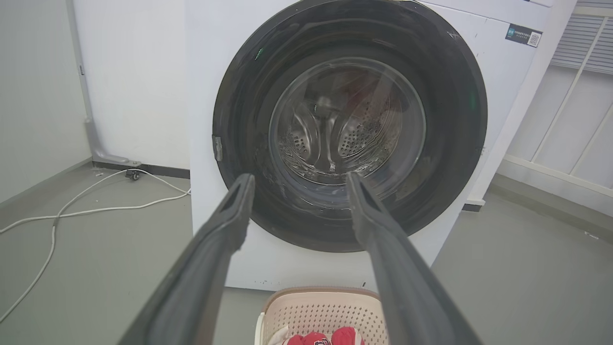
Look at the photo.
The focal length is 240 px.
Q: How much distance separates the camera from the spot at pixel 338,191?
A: Roughly 555 mm from the viewpoint.
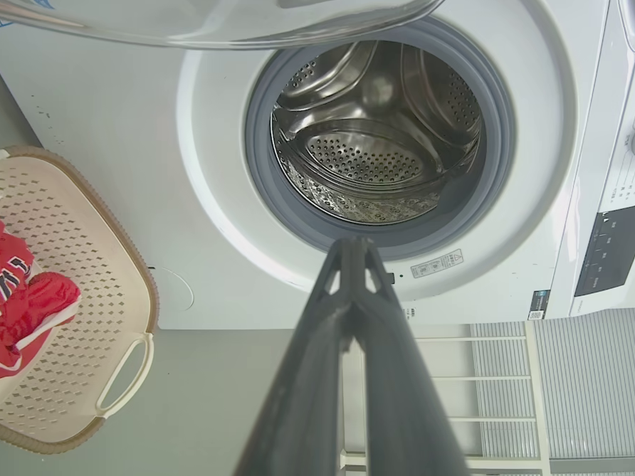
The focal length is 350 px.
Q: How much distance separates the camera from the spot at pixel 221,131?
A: Roughly 469 mm from the viewpoint.
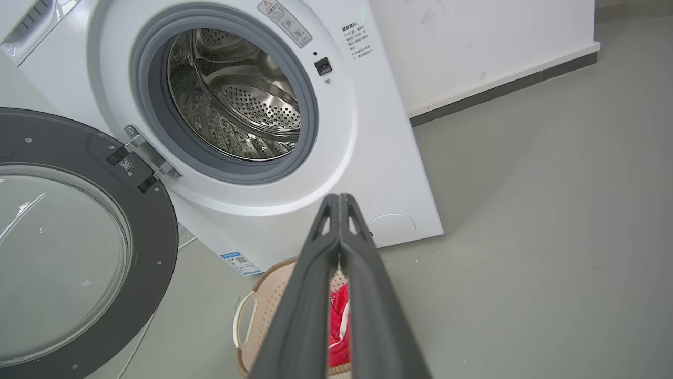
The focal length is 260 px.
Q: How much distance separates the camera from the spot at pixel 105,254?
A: Roughly 462 mm from the viewpoint.
